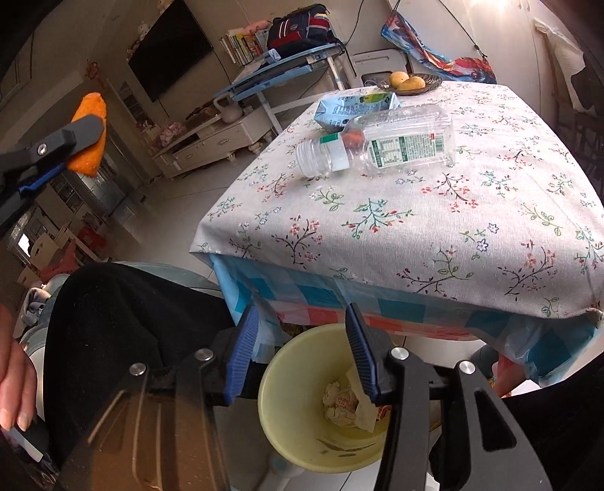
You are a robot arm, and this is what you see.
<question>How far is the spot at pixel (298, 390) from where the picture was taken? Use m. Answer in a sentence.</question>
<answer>The camera sees the spot at pixel (298, 390) at a depth of 0.37 metres.</answer>
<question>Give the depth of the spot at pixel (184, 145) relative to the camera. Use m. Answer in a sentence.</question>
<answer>The depth of the spot at pixel (184, 145) is 1.94 metres.</answer>
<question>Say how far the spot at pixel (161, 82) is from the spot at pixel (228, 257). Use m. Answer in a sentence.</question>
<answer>The 3D distance between the spot at pixel (161, 82) and the spot at pixel (228, 257) comes to 2.60 metres.</answer>
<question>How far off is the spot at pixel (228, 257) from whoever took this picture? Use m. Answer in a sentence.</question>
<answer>The distance from the camera to the spot at pixel (228, 257) is 0.31 metres.</answer>
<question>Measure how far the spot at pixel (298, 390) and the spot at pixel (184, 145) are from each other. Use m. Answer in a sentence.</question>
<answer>Going straight from the spot at pixel (298, 390) to the spot at pixel (184, 145) covers 2.37 metres.</answer>
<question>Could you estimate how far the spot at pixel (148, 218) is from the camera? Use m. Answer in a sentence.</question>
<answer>In this image, the depth of the spot at pixel (148, 218) is roughly 2.06 metres.</answer>
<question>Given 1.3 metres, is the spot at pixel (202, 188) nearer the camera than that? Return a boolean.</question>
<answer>False</answer>
